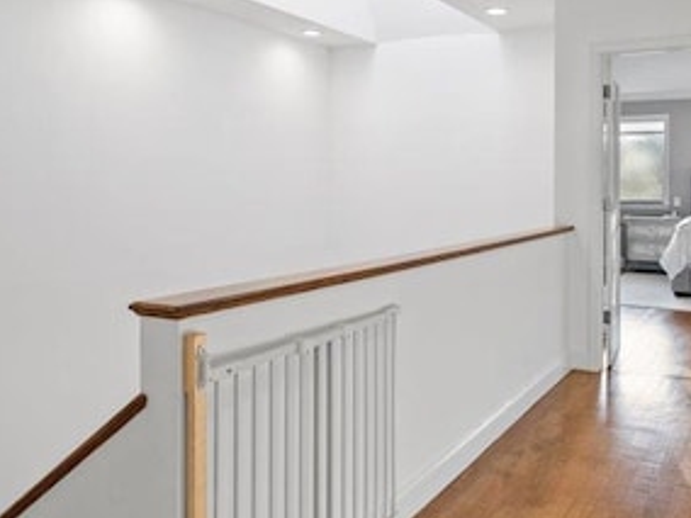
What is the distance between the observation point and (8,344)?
3.89 meters

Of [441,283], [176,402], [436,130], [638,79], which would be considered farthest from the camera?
[638,79]

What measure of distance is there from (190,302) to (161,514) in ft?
1.52

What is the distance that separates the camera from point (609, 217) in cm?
430

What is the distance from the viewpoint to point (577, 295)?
4.37 m

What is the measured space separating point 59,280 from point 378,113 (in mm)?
2808

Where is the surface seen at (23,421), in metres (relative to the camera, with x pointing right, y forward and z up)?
(-1.56, 3.99, -0.78)

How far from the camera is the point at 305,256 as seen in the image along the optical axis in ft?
19.4

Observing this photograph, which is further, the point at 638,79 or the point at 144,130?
the point at 638,79

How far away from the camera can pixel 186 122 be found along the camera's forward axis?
479cm

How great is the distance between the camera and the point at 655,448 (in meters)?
3.16

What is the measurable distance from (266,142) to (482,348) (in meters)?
2.86

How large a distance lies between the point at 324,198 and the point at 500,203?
1516mm

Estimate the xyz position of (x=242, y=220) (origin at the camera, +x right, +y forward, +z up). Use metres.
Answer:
(-0.70, 5.27, 0.30)

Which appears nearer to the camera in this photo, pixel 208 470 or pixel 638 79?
pixel 208 470

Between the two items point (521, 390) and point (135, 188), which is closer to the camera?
point (521, 390)

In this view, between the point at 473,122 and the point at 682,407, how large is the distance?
2.70 meters

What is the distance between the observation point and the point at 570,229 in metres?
4.28

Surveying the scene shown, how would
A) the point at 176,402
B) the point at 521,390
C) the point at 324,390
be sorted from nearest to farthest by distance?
the point at 176,402 < the point at 324,390 < the point at 521,390

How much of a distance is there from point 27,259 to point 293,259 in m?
2.19

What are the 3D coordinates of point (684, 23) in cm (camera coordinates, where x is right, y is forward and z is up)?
(196, 379, 136)

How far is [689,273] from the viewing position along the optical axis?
6.65 meters

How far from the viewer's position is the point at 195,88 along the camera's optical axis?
4.83 metres
